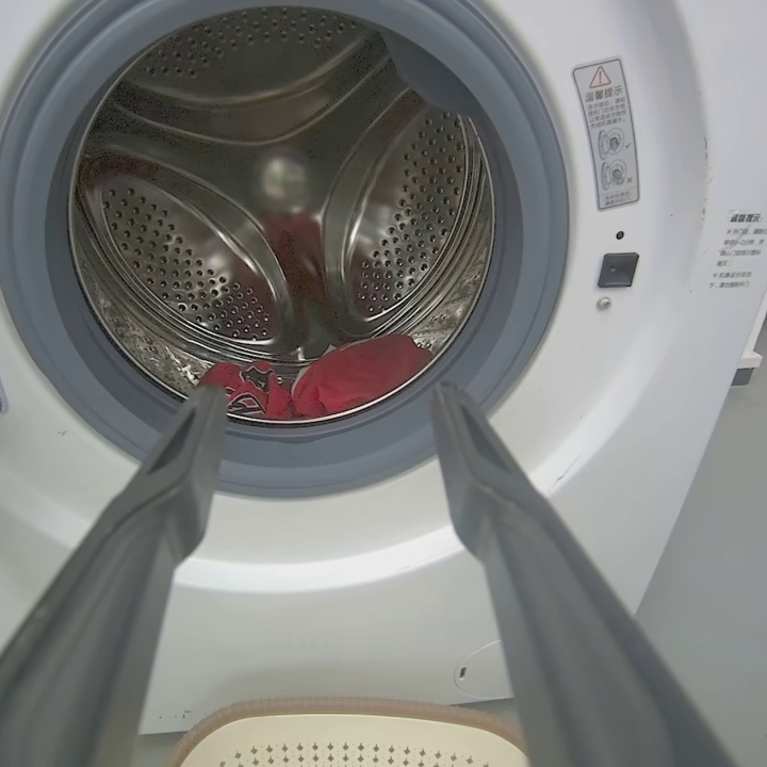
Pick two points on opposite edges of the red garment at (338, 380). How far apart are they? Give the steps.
Real span ≈ 16.2 cm
Endpoints: (293, 399), (420, 348)
Apparent span = √((420 - 293)² + (399 - 348)²) = 137 px
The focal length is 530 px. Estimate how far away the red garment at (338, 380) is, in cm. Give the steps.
Depth = focal length × real span / apparent span = 530 × 16.2 / 137 = 62.7 cm
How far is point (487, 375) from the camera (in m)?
0.363
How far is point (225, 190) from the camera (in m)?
0.644
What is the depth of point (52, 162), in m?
0.277
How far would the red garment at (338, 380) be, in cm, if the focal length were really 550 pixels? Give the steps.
Depth = focal length × real span / apparent span = 550 × 16.2 / 137 = 65.0 cm
